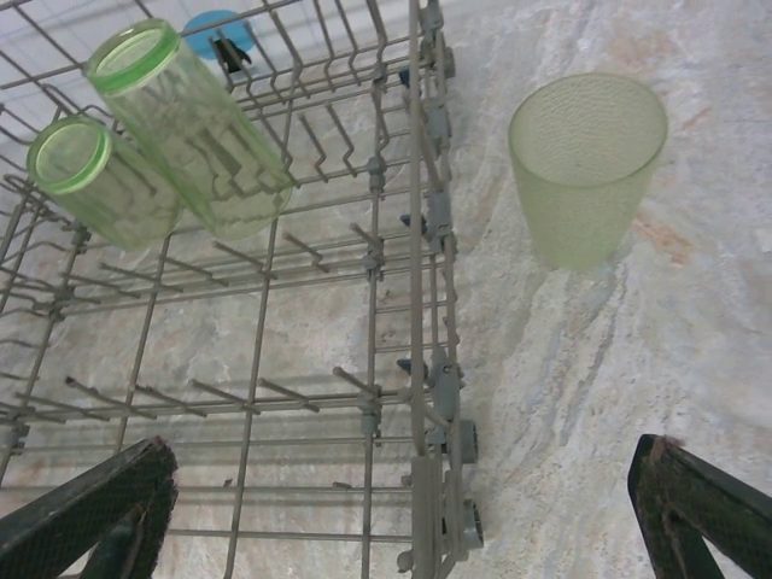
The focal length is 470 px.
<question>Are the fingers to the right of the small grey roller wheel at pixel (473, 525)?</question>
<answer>No</answer>
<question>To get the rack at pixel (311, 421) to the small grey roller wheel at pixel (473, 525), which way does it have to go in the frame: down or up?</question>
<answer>Down</answer>
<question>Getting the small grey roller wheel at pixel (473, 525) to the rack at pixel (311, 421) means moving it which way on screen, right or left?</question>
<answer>Left</answer>
